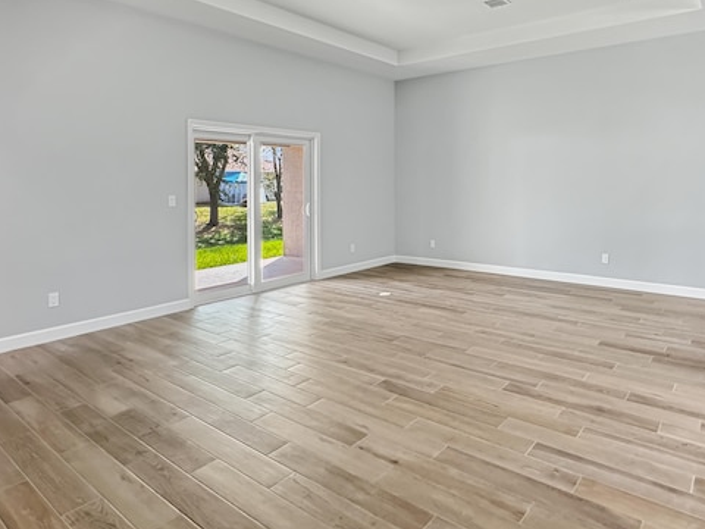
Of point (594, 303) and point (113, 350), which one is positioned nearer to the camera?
point (113, 350)

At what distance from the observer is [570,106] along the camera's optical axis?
6.50 m

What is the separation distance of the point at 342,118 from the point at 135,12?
10.2 ft

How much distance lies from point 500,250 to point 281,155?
346cm

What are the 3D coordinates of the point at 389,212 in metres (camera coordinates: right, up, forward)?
(0.65, 0.88, 8.49)

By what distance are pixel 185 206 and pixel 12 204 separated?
1573 mm

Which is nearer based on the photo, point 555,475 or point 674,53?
point 555,475

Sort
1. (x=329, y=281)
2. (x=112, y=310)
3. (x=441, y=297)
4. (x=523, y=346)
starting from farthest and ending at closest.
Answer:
(x=329, y=281)
(x=441, y=297)
(x=112, y=310)
(x=523, y=346)

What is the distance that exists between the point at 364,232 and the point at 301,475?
230 inches

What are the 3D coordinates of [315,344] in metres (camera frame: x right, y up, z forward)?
(-0.31, -0.69, 4.38)

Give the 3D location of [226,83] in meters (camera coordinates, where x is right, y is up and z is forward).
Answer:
(-1.42, 2.08, 5.90)

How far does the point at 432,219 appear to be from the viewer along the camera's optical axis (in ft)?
26.7

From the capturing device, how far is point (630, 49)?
5.92 m

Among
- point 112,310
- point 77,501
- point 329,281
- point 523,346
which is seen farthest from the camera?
point 329,281

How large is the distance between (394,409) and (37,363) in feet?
9.47

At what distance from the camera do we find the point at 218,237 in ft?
20.3

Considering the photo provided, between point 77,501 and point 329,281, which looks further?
point 329,281

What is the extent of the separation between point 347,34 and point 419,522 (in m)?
5.87

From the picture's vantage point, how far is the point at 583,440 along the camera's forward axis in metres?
2.62

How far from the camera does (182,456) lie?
2.65 meters

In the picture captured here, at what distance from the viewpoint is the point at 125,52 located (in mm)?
5019

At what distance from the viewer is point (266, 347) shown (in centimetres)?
435

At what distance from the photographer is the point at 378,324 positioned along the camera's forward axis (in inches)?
196
